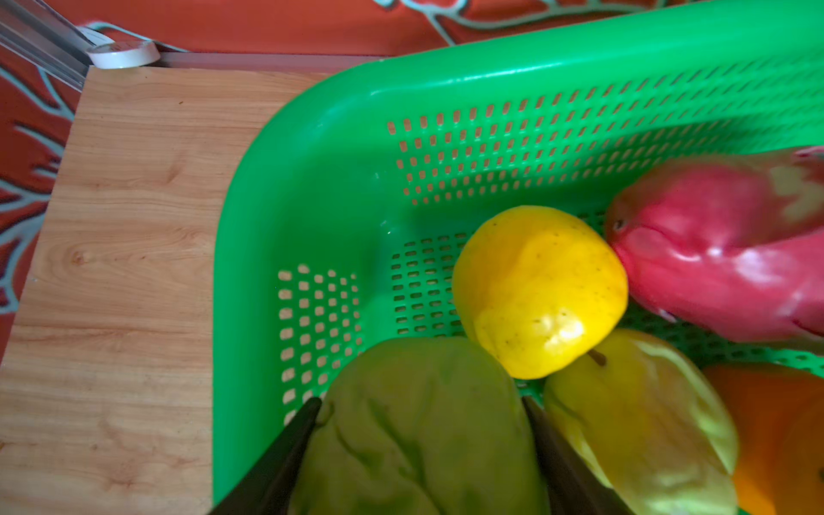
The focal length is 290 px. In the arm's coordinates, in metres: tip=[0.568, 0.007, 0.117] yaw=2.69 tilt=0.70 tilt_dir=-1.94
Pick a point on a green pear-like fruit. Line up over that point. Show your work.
Green pear-like fruit: at (419, 445)
Spot straight below the gripper: (416, 414)
Gap right in the image ≈ 0.003 m
Gap up in the image ≈ 0.004 m
Image right, in the arm's axes = (cos(yaw), sin(yaw)) = (cos(2.69), sin(2.69)) = (-0.900, 0.436)
Image up, in the arm's axes = (-sin(yaw), cos(yaw)) = (-0.436, -0.900)
Move = gap right * image right + gap up * image up = 0.003 * (-0.900, 0.436) + 0.004 * (-0.436, -0.900) = (-0.004, -0.002) m
New position = tip + move = (0.568, 0.007) + (-0.004, -0.002) = (0.564, 0.005) m
Length of the move = sqrt((-0.004)^2 + (-0.002)^2) = 0.004 m
Lined up before moving (within 0.02 m)? 0.004 < 0.02, so yes
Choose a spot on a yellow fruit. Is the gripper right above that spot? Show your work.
Yellow fruit: at (540, 290)
Spot straight below the gripper: (416, 414)
Gap right in the image ≈ 0.048 m
Gap up in the image ≈ 0.039 m
Image right, in the arm's axes = (cos(yaw), sin(yaw)) = (cos(2.69), sin(2.69)) = (-0.900, 0.436)
Image up, in the arm's axes = (-sin(yaw), cos(yaw)) = (-0.436, -0.900)
Move = gap right * image right + gap up * image up = 0.048 * (-0.900, 0.436) + 0.039 * (-0.436, -0.900) = (-0.060, -0.014) m
New position = tip + move = (0.568, 0.007) + (-0.060, -0.014) = (0.508, -0.007) m
Length of the move = sqrt((-0.060)^2 + (-0.014)^2) = 0.062 m
Lined up (within 0.02 m)? 0.062 >= 0.02, so no
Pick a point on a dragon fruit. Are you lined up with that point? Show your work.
Dragon fruit: at (722, 249)
Spot straight below the gripper: (416, 414)
Gap right in the image ≈ 0.117 m
Gap up in the image ≈ 0.052 m
Image right, in the arm's axes = (cos(yaw), sin(yaw)) = (cos(2.69), sin(2.69)) = (-0.900, 0.436)
Image up, in the arm's axes = (-sin(yaw), cos(yaw)) = (-0.436, -0.900)
Move = gap right * image right + gap up * image up = 0.117 * (-0.900, 0.436) + 0.052 * (-0.436, -0.900) = (-0.128, 0.004) m
New position = tip + move = (0.568, 0.007) + (-0.128, 0.004) = (0.440, 0.011) m
Length of the move = sqrt((-0.128)^2 + 0.004^2) = 0.128 m
Lined up (within 0.02 m)? 0.128 >= 0.02, so no
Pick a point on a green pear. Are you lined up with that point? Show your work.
Green pear: at (642, 424)
Spot straight below the gripper: (416, 414)
Gap right in the image ≈ 0.085 m
Gap up in the image ≈ -0.009 m
Image right, in the arm's axes = (cos(yaw), sin(yaw)) = (cos(2.69), sin(2.69)) = (-0.900, 0.436)
Image up, in the arm's axes = (-sin(yaw), cos(yaw)) = (-0.436, -0.900)
Move = gap right * image right + gap up * image up = 0.085 * (-0.900, 0.436) + (-0.009) * (-0.436, -0.900) = (-0.073, 0.045) m
New position = tip + move = (0.568, 0.007) + (-0.073, 0.045) = (0.495, 0.052) m
Length of the move = sqrt((-0.073)^2 + 0.045^2) = 0.086 m
Lined up (within 0.02 m)? 0.086 >= 0.02, so no
